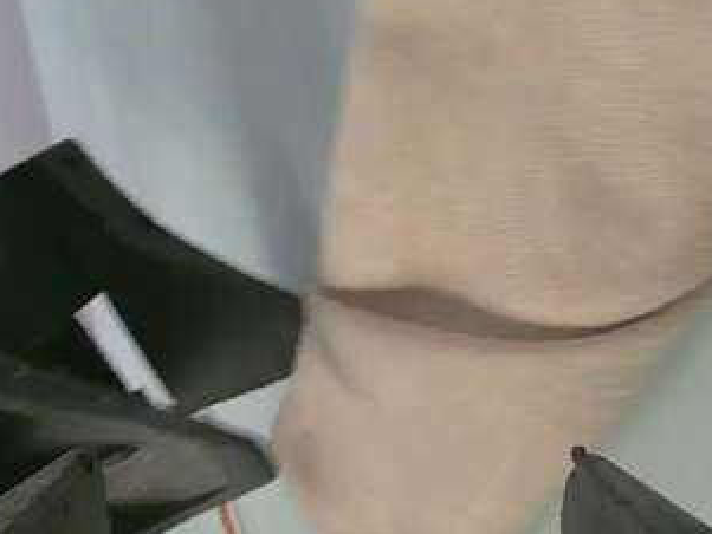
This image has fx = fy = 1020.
**depth check: the point at x=384, y=171 vs the point at x=20, y=398, which is farther**
the point at x=20, y=398

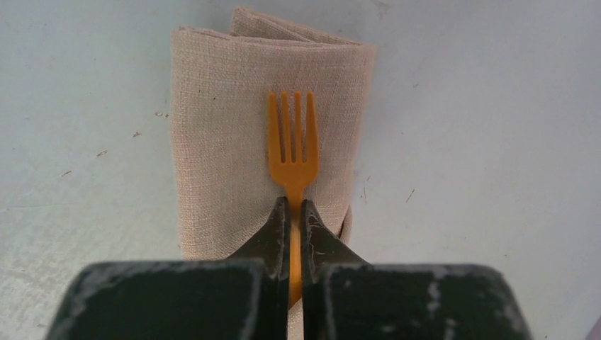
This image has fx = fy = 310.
**depth check: the point at x=537, y=239 vs the point at x=527, y=63, which is farther**
the point at x=537, y=239

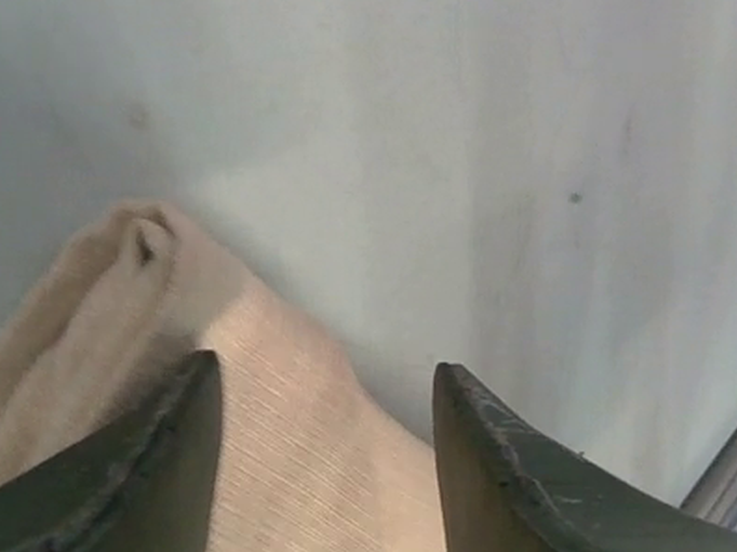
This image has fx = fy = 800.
**depth check: the point at x=564, y=131 vs the point at x=252, y=539, which is farther**
the point at x=564, y=131

